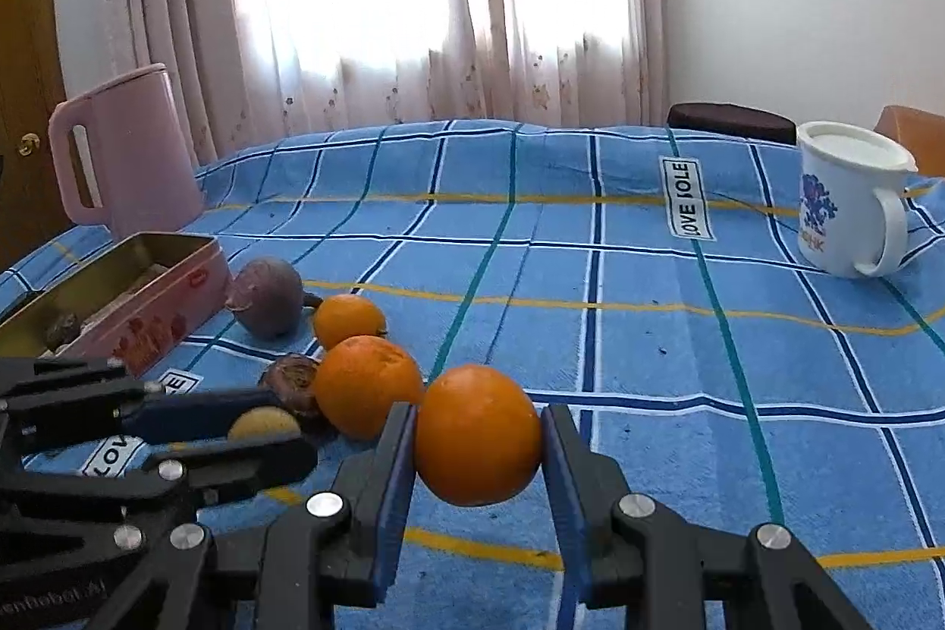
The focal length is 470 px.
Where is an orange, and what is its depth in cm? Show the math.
Location: (476, 425)
Edges: (415, 434), (541, 434)
Apparent span = 541 - 415 = 126 px
Real span ~ 3.1 cm
Depth = focal length * real span / apparent span = 470 * 3.1 / 126 = 11.6 cm
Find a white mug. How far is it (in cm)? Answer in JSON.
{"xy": [855, 171], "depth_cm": 22.3}
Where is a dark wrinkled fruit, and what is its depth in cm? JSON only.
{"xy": [265, 295], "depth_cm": 24.9}
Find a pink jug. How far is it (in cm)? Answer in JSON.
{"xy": [135, 137], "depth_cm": 42.6}
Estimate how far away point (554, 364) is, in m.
0.224
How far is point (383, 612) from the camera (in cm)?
12.3
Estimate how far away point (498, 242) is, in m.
0.349
